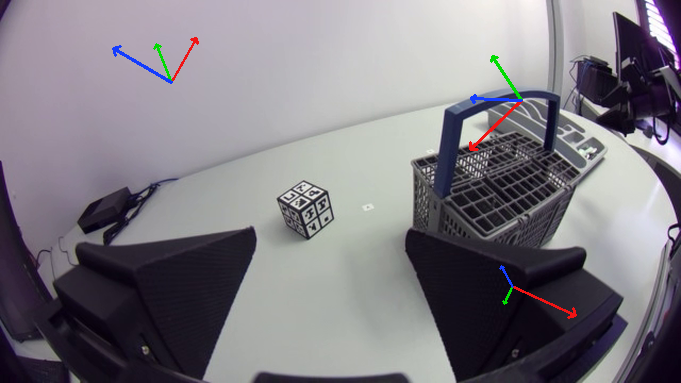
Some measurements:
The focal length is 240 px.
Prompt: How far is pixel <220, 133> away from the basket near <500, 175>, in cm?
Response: about 69.5 cm

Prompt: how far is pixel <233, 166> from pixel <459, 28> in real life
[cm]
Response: about 90.9 cm

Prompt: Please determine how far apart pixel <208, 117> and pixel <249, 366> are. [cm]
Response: about 63.7 cm

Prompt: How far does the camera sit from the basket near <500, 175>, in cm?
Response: about 23.4 cm

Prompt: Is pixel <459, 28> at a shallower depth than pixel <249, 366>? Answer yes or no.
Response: no

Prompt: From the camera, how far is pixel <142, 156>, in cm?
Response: about 61.7 cm

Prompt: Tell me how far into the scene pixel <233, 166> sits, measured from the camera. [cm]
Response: about 66.3 cm

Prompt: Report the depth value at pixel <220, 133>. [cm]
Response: about 66.6 cm

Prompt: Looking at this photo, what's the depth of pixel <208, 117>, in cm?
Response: about 63.1 cm

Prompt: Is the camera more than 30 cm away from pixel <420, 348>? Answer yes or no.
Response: no

